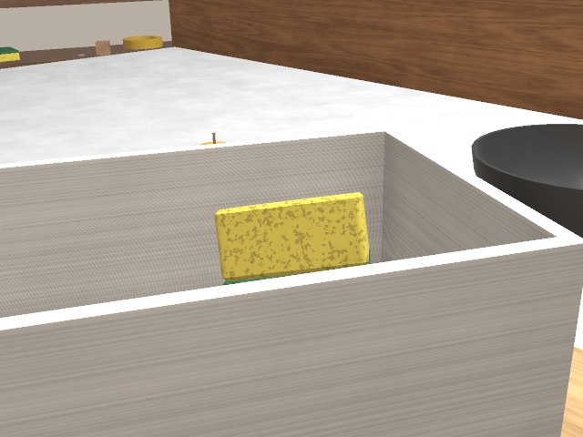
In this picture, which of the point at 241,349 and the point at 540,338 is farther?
the point at 540,338

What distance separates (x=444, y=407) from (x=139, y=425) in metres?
0.126

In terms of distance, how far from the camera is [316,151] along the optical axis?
1.460ft

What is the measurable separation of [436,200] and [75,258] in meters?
0.218

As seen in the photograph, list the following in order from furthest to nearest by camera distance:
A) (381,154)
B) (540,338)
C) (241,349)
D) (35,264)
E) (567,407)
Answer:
(381,154) → (35,264) → (567,407) → (540,338) → (241,349)

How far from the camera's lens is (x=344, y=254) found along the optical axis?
307 millimetres

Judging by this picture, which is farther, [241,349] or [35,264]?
[35,264]

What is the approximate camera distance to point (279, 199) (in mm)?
450

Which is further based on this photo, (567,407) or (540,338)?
(567,407)

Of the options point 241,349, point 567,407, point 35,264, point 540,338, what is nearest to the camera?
point 241,349

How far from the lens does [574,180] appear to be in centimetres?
64.8

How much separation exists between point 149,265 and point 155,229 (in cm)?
2.4

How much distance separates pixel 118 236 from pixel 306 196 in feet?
0.396

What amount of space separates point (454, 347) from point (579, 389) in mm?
149

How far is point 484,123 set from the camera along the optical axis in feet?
3.109

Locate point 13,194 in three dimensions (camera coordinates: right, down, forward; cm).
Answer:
(-16.0, -1.4, 40.3)

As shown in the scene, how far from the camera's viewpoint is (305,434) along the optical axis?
10.98 inches

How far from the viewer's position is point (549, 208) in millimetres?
506

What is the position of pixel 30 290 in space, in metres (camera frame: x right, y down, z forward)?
(-0.159, 0.044, 0.426)

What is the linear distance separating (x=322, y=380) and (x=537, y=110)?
2.735ft

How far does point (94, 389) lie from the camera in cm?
24.6

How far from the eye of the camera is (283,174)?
17.49 inches

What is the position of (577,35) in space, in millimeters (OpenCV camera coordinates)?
(379, -242, 929)
